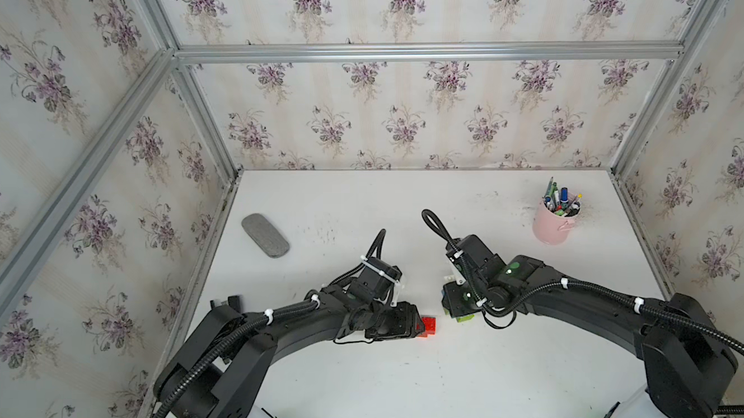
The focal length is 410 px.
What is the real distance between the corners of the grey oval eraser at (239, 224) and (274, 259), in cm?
14.6
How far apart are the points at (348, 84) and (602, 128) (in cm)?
72.0
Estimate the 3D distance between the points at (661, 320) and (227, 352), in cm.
48.8
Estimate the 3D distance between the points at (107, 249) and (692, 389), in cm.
95.0
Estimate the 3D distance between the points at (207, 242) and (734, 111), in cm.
129.0
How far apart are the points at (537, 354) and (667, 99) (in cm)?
72.5
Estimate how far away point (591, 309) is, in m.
0.520
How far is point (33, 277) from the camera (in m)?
0.578
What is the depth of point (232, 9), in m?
0.899
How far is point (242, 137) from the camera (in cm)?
115.8
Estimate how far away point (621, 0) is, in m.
0.913
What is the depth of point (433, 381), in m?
0.835
